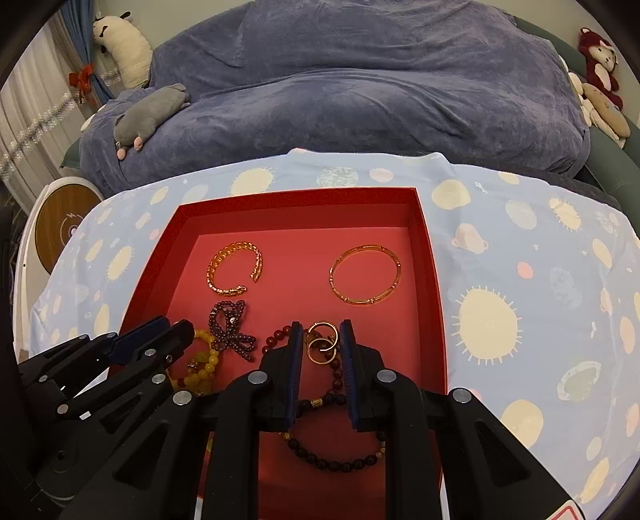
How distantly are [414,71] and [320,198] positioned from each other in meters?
0.97

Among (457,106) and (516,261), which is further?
(457,106)

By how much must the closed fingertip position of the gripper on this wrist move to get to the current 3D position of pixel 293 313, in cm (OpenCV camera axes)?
(-2.3, -0.1, 6.8)

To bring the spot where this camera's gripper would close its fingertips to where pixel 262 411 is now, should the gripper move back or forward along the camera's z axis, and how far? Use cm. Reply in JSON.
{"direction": "back", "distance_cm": 6.1}

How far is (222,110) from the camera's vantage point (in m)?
0.72

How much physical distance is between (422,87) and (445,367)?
2.707 feet

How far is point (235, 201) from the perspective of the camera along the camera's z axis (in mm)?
222

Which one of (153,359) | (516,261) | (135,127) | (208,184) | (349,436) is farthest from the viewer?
(135,127)

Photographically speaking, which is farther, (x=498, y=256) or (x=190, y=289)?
(x=190, y=289)

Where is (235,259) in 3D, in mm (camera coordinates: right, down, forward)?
(-86, -10, 238)

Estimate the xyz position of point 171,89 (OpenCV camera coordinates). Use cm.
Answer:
(-73.3, -87.5, 80.0)

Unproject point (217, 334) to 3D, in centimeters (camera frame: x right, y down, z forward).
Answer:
(-8.6, 5.4, 18.8)

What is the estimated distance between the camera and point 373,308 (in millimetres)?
189

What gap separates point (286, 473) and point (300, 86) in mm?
948

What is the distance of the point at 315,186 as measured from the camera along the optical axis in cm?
28.8

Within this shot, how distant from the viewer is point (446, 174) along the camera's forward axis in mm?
253

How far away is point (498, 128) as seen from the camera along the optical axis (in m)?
0.53

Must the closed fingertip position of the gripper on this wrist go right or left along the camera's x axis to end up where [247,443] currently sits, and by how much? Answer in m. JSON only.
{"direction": "left", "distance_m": 0.021}

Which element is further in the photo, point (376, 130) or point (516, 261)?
point (376, 130)

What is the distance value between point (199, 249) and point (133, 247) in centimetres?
14.7

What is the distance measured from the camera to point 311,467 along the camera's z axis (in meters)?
0.13

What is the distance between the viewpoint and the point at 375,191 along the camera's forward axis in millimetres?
199

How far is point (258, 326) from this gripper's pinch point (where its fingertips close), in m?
0.09

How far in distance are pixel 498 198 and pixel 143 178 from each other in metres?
1.13

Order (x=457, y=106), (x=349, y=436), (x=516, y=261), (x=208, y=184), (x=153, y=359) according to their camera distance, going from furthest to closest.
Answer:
(x=457, y=106)
(x=208, y=184)
(x=516, y=261)
(x=349, y=436)
(x=153, y=359)

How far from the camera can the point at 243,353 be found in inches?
7.04

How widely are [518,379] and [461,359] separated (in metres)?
0.06
